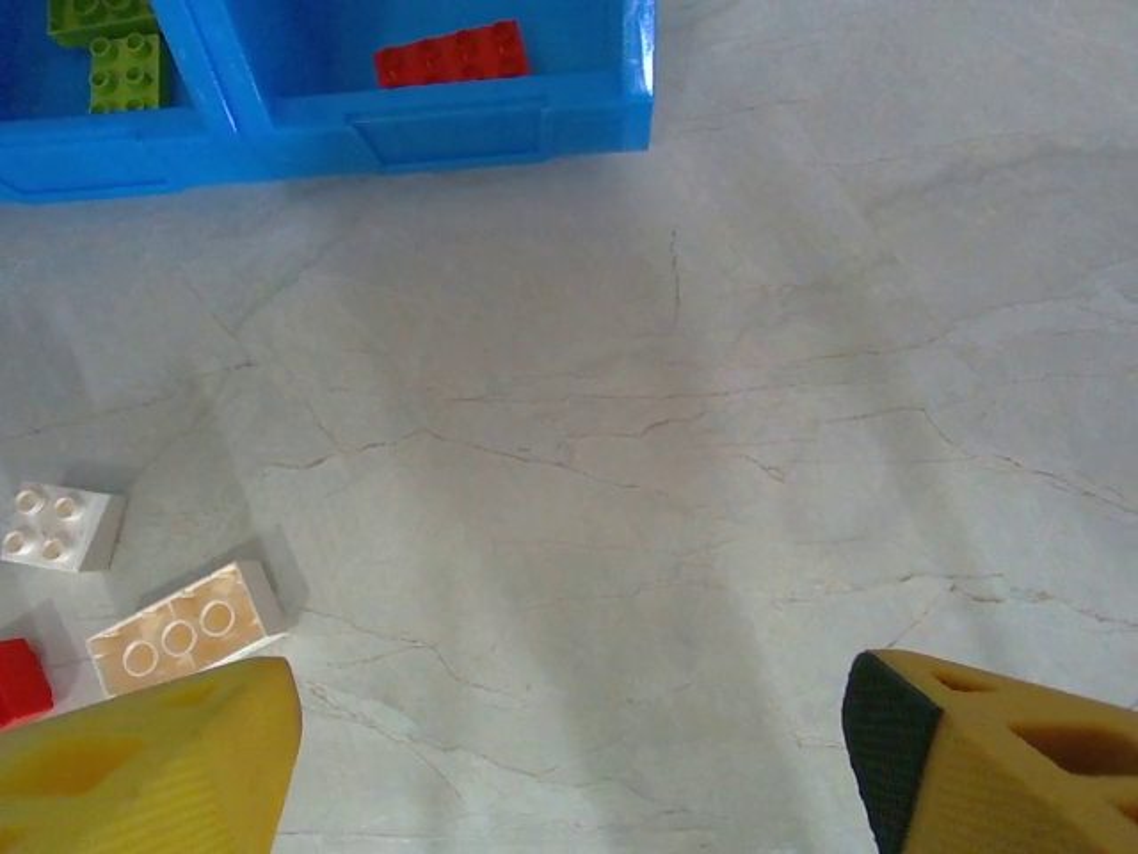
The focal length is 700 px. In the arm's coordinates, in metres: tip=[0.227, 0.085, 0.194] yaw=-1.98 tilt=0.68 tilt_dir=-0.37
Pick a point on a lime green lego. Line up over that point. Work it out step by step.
Lime green lego: pixel (128, 66)
Where the gripper would land: (586, 624)
Gap right in the image ~ -0.202 m
Gap up in the image ~ 0.245 m
Image right, in the arm's axes = (cos(yaw), sin(yaw)) = (cos(-1.98), sin(-1.98)) = (-0.398, -0.917)
Image up, in the arm's axes = (-sin(yaw), cos(yaw)) = (0.917, -0.398)
Move = gap right * image right + gap up * image up = -0.202 * (-0.398, -0.917) + 0.245 * (0.917, -0.398) = (0.305, 0.088) m
New position = tip + move = (0.227, 0.085) + (0.305, 0.088) = (0.532, 0.173) m
Length of the move = sqrt(0.305**2 + 0.088**2) = 0.317 m
Lined up to begin with (within 0.02 m)? 0.317 >= 0.02, so no
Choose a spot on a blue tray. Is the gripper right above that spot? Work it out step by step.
Blue tray: pixel (278, 98)
Where the gripper would land: (586, 624)
Gap right in the image ~ -0.109 m
Gap up in the image ~ 0.191 m
Image right, in the arm's axes = (cos(yaw), sin(yaw)) = (cos(-1.98), sin(-1.98)) = (-0.398, -0.917)
Image up, in the arm's axes = (-sin(yaw), cos(yaw)) = (0.917, -0.398)
Move = gap right * image right + gap up * image up = -0.109 * (-0.398, -0.917) + 0.191 * (0.917, -0.398) = (0.219, 0.024) m
New position = tip + move = (0.227, 0.085) + (0.219, 0.024) = (0.446, 0.109) m
Length of the move = sqrt(0.219**2 + 0.024**2) = 0.220 m
Lined up (within 0.02 m)? 0.220 >= 0.02, so no
